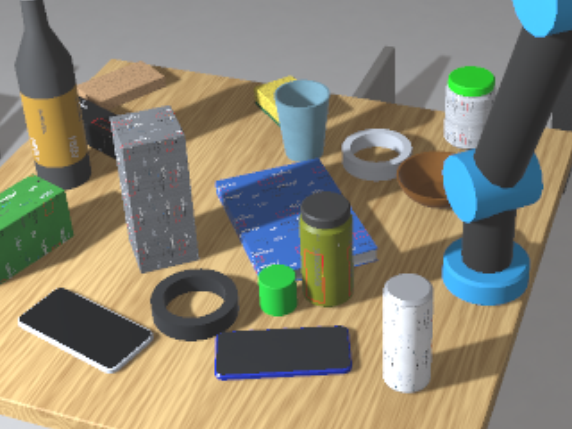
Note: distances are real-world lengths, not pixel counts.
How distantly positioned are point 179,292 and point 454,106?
487mm

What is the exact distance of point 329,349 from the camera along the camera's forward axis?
51.84 inches

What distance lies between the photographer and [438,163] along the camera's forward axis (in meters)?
1.586

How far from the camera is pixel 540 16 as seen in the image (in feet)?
3.434

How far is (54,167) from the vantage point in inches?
62.51

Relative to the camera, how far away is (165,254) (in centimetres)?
144.9

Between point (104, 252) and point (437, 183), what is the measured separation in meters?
0.463

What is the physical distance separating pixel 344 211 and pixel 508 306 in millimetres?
238

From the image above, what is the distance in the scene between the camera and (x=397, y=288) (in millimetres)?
1204

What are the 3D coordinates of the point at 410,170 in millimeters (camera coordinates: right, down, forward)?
(172, -61, 1575)

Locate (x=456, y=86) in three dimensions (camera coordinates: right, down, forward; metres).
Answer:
(0.240, -0.179, 1.593)

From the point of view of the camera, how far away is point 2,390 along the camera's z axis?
1301 millimetres

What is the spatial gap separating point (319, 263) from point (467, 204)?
0.611ft

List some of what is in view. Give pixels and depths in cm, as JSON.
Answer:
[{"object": "cup", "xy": [302, 122], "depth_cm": 159.0}, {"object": "bottle", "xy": [50, 95], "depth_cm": 152.1}, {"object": "can", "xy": [408, 333], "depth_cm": 120.9}]

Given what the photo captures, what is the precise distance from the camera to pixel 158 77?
181.7 cm
